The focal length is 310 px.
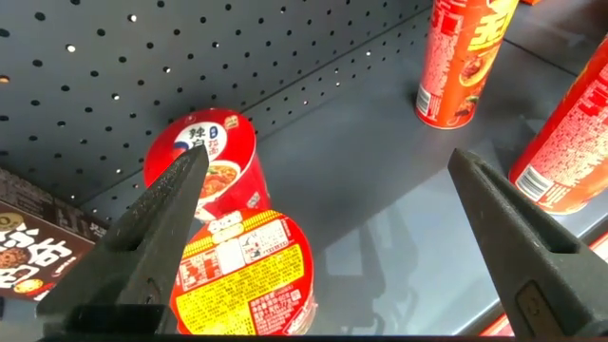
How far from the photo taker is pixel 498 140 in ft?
1.120

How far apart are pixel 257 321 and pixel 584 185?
0.264m

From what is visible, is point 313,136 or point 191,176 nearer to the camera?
point 191,176

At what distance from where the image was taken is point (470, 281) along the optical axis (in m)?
0.272

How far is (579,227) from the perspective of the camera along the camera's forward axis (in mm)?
281

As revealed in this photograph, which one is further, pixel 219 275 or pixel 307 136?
pixel 307 136

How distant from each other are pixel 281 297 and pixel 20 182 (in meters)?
0.245

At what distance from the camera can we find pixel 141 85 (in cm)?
27.7

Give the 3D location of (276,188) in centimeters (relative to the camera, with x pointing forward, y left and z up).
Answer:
(35.6, 3.1, -1.3)

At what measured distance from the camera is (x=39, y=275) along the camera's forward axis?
0.950 feet

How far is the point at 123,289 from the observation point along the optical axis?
0.066 m

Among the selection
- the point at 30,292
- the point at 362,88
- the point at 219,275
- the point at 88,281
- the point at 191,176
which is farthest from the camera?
the point at 362,88

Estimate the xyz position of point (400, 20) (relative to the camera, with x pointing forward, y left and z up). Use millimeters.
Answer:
(390, -120, 196)

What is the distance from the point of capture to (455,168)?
0.121 meters

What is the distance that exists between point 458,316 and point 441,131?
19.9cm

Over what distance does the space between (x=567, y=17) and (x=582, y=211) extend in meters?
0.284

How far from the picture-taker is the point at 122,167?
0.323m

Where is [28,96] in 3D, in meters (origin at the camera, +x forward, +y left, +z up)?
(0.236, 0.209, 0.062)

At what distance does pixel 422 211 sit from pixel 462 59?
14.6 cm

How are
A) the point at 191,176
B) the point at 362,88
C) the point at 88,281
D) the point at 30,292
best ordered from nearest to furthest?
the point at 88,281 → the point at 191,176 → the point at 30,292 → the point at 362,88

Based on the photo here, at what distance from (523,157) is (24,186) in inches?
16.92

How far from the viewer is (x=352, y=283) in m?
0.287

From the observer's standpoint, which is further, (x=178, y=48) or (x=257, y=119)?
(x=257, y=119)
